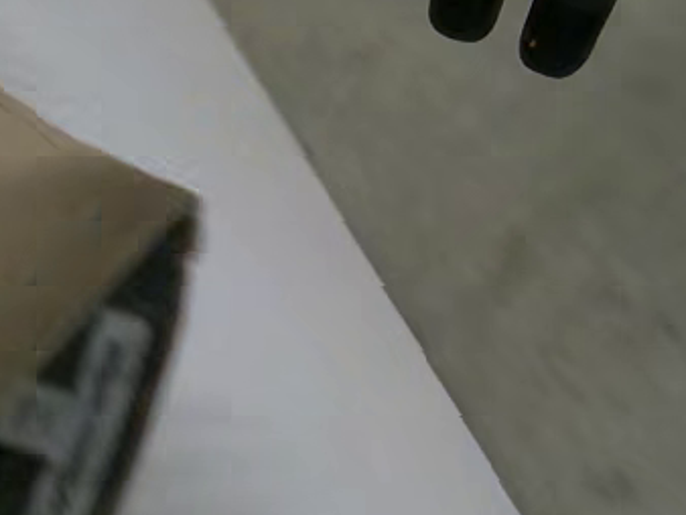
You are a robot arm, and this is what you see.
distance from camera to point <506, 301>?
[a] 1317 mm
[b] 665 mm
[b] 665 mm
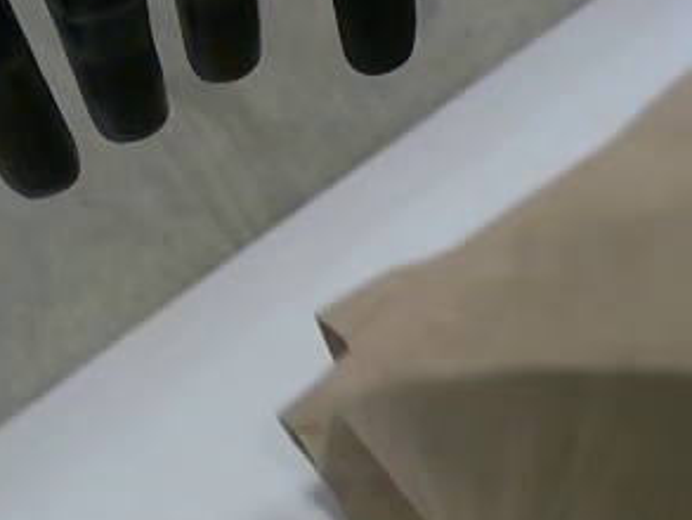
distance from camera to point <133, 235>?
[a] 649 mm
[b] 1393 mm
[a] 649 mm
